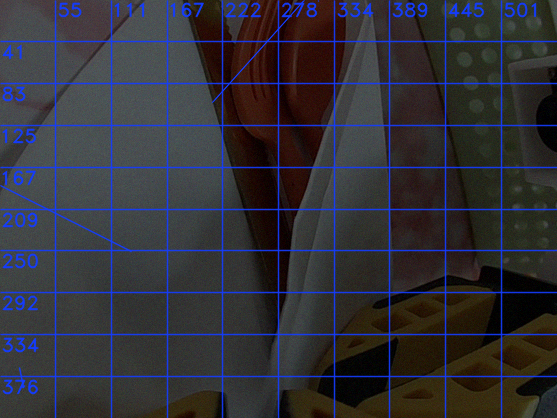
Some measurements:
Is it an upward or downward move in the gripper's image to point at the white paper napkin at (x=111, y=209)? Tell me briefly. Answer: Up.
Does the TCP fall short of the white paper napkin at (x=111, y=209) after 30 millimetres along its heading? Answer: no
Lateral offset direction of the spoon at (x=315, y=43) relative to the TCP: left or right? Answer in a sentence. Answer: That's right.
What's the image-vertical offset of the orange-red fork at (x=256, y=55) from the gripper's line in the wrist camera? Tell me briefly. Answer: Estimate: 57 millimetres up.
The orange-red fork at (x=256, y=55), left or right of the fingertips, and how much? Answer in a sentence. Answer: It comes to 8 millimetres to the right.
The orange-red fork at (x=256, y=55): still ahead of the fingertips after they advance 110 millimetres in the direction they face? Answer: no
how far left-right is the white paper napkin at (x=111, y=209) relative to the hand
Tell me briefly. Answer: Close to 22 millimetres to the left.
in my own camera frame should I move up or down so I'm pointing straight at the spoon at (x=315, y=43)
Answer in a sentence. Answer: Nudge it up.
